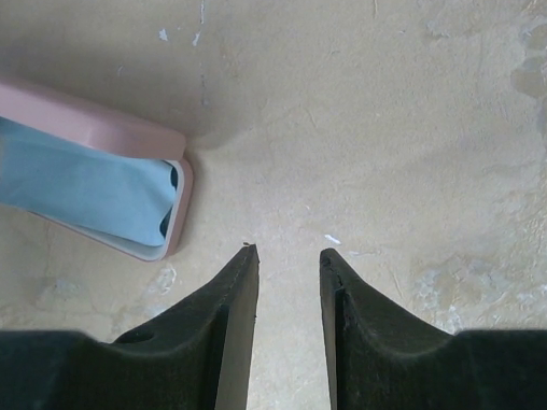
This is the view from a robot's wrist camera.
The camera is separated from the surface at (x=438, y=79) by 21 centimeters.
The distance between the lens and the surface at (x=408, y=397) is 5 centimeters.
The range from the camera to the surface at (x=398, y=87) is 22 centimeters.
